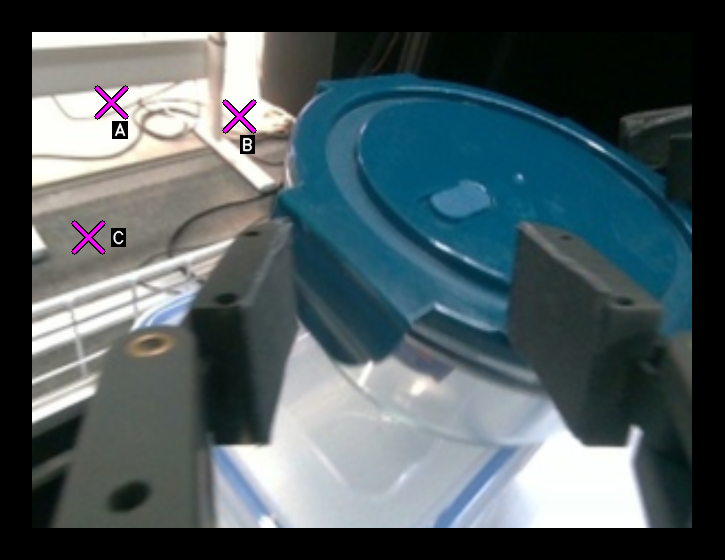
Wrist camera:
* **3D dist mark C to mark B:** 0.90 m
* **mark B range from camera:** 2.10 m
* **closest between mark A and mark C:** Mark C
